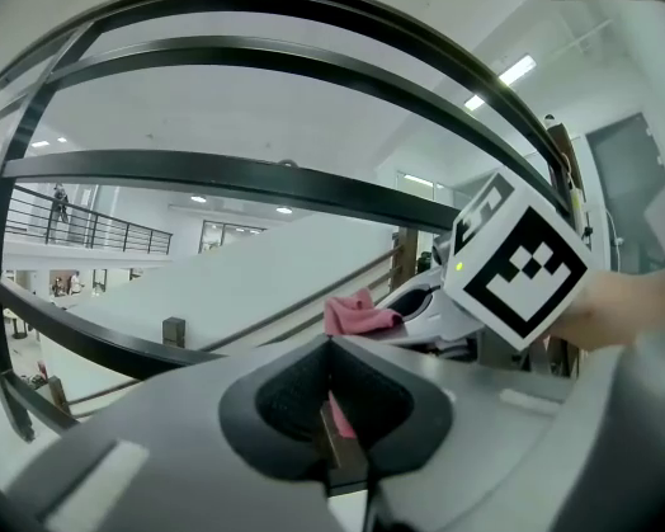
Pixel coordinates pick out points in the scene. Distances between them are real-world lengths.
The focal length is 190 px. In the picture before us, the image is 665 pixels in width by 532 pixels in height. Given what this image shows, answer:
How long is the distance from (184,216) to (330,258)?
7.057 meters

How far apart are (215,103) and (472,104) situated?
4.210 m

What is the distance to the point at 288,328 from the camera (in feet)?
4.834

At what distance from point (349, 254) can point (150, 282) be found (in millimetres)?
1692

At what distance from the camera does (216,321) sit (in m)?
1.353

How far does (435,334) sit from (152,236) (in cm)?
736.3

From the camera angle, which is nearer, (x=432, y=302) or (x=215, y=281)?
(x=432, y=302)

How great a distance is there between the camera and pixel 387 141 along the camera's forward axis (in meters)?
1.905

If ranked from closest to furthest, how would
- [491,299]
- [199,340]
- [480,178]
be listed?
[491,299] < [199,340] < [480,178]

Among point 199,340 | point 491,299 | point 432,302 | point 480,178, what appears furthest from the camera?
point 480,178

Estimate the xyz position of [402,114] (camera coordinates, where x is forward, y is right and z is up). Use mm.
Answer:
(1534, 729, 1510)

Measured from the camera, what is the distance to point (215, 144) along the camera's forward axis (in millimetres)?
3641

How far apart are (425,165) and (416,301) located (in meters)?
3.638

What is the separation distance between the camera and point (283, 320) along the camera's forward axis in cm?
146.4

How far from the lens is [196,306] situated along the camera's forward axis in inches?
51.75

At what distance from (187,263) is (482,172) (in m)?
3.987

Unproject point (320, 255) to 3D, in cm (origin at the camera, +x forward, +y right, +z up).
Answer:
(155.0, -9.8, 8.2)

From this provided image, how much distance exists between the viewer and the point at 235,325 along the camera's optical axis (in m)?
1.386

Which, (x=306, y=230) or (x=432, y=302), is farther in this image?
(x=306, y=230)

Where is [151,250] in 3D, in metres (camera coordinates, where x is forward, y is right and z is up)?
(4.705, -5.735, 0.341)

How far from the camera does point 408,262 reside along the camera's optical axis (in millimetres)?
1645

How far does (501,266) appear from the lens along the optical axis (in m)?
0.075

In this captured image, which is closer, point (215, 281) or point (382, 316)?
point (382, 316)
